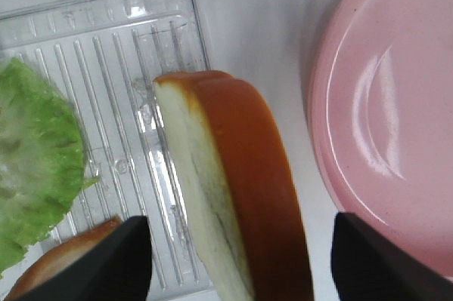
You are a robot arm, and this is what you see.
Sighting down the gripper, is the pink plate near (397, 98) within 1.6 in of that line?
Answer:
No.
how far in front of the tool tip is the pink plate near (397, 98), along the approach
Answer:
Around 4.8 in.
